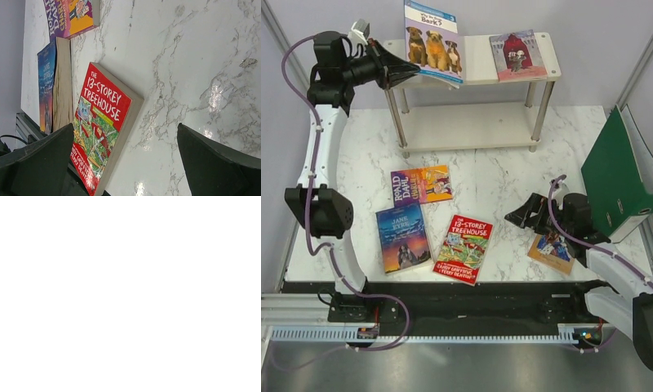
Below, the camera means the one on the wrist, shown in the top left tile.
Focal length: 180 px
> how far away is the surface at 137,57 from the Treehouse book @ 100,141
13.9 centimeters
> quick q: the Treehouse book @ 100,141 under 20 centimeters from the cam? Return a boolean.
false
> In terms of distance to the camera, which is greater: the surface at 254,49 or the surface at 123,55?
the surface at 123,55
